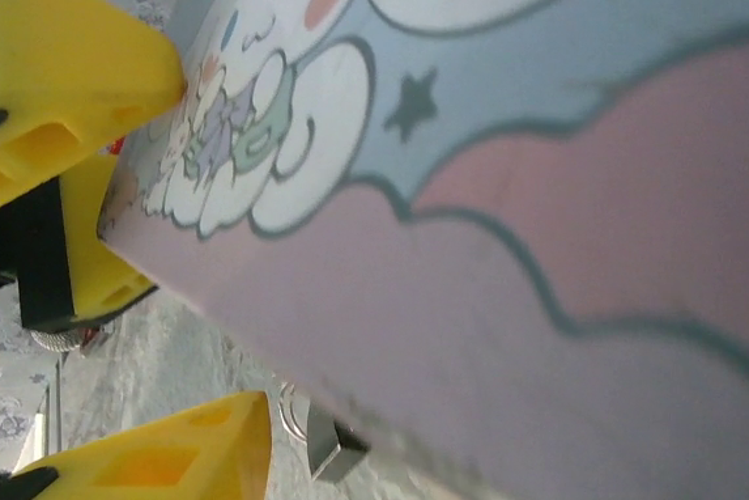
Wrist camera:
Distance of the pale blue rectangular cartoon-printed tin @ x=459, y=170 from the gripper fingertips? 65 millimetres
